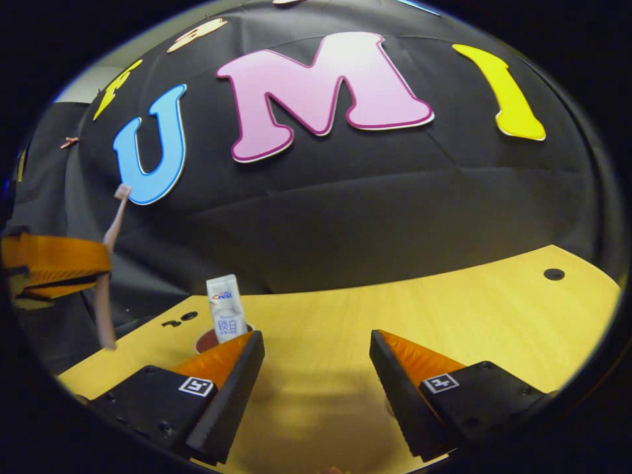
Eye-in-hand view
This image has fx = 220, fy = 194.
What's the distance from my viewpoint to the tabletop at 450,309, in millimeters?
Roughly 285mm.
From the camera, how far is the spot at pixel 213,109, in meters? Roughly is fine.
Around 0.31m.
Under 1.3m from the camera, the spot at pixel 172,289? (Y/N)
Y.
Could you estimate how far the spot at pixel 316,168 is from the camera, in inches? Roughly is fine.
Close to 13in.
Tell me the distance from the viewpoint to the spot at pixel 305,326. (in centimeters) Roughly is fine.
36cm.
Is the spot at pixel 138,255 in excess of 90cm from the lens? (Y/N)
N.
